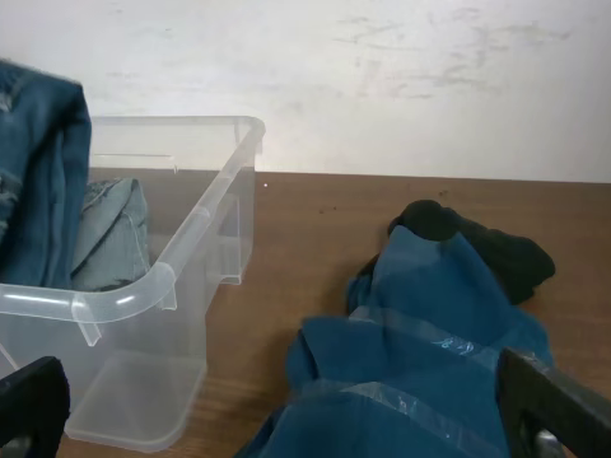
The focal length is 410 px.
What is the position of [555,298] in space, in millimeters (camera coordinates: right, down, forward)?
(217, 61, 383)

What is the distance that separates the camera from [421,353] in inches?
9.31

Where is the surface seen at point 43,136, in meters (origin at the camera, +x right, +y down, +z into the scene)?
(-0.171, -0.060, 0.252)

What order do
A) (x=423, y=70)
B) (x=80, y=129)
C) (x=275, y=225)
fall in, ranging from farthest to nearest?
(x=423, y=70) → (x=275, y=225) → (x=80, y=129)

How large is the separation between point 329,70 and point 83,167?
0.37 m

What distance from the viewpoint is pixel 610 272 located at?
0.42 metres

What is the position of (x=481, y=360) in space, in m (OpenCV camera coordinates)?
(0.096, 0.072, 0.236)

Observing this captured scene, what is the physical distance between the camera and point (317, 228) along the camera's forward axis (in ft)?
1.59

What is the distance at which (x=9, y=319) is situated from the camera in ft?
0.60

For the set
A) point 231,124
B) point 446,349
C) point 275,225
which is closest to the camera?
point 446,349

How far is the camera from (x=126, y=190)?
35.6 cm

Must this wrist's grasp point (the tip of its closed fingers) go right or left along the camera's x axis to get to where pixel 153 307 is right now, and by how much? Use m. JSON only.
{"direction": "left", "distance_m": 0.065}

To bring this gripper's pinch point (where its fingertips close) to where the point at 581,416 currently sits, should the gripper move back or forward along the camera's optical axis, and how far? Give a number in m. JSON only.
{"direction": "back", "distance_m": 0.025}

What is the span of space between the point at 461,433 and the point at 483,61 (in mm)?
467

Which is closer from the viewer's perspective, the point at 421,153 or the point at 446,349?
the point at 446,349

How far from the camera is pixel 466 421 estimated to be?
0.20 metres

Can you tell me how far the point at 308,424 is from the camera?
0.601 ft

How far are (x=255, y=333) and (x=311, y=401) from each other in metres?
0.15

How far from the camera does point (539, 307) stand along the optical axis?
373 mm

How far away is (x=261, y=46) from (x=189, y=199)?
0.815ft

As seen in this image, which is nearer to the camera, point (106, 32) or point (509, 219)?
point (509, 219)

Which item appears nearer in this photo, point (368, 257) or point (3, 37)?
point (368, 257)

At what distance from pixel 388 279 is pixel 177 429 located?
0.554 feet

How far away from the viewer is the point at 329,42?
0.53m

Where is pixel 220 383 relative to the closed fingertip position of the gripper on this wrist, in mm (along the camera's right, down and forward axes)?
(-52, 77, 199)

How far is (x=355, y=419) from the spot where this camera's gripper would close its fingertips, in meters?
0.12

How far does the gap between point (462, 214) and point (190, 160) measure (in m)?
0.33
